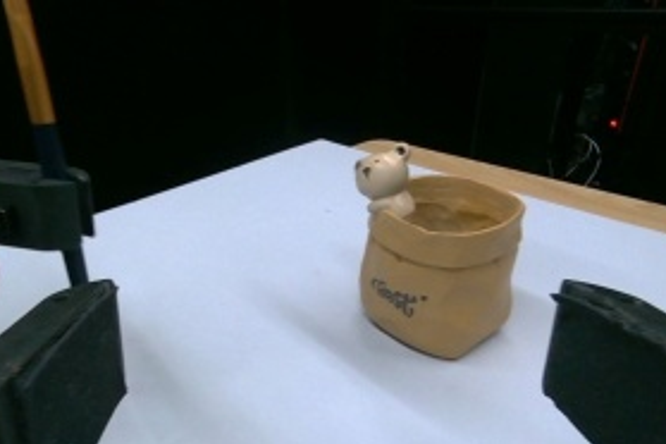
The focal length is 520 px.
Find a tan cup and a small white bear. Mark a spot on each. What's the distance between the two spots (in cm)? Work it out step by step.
Tan cup: pixel (442, 254), depth ≈ 24.7 cm
Small white bear: pixel (383, 168), depth ≈ 26.1 cm
Gap in the image plane ≈ 5.1 cm
Depth gap = 26.1 − 24.7 = 1.4 cm
Total distance = √(gap in the image plane² + depth gap²) = √(5.1² + 1.4²) = 5.3 cm
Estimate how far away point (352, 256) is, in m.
0.387
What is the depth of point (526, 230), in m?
0.396
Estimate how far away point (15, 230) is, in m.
0.170
